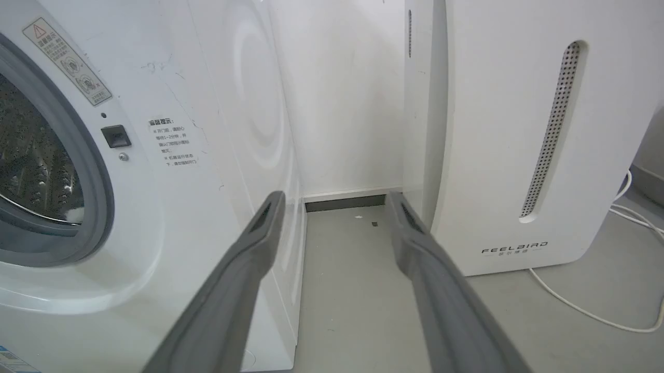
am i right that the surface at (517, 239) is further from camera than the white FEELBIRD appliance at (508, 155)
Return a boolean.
true
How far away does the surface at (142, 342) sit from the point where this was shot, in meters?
approximately 0.410 m
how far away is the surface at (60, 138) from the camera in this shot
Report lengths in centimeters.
approximately 25.0 cm
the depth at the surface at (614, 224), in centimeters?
approximately 68.9 cm
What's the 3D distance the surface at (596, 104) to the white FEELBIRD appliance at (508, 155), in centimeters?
approximately 14.9 cm
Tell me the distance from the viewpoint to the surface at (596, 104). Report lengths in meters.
approximately 0.380 m
